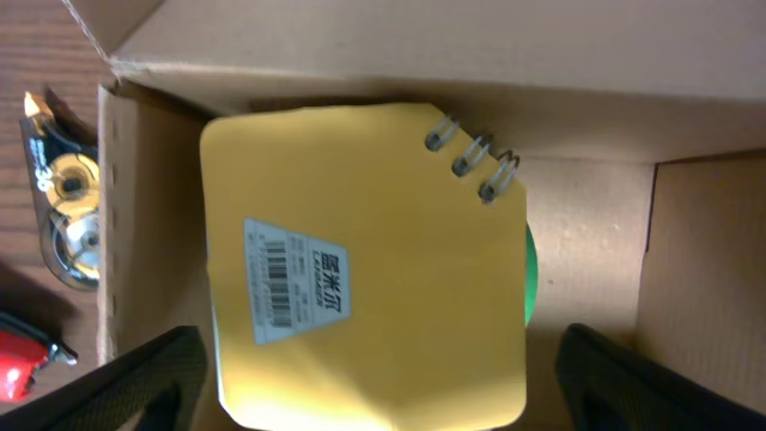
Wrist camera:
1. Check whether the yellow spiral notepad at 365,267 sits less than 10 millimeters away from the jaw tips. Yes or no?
no
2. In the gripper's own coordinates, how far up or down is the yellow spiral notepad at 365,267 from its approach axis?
22 millimeters up
